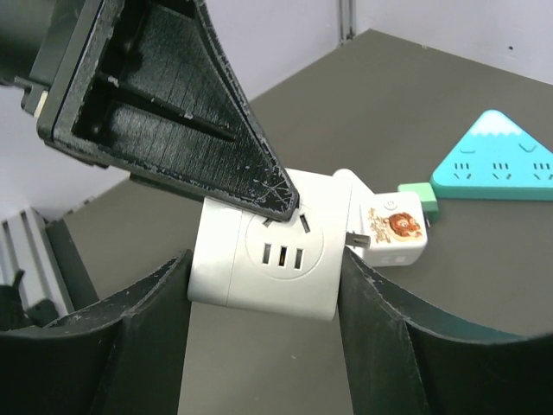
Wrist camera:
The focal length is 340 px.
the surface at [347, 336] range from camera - 12.6 centimeters.
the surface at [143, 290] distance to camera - 9.6 centimeters.
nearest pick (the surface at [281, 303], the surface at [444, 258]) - The surface at [281, 303].
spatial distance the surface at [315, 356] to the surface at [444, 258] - 17.9 centimeters.
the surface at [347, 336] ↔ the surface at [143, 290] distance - 7.5 centimeters.
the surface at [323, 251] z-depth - 13.2 centimeters.
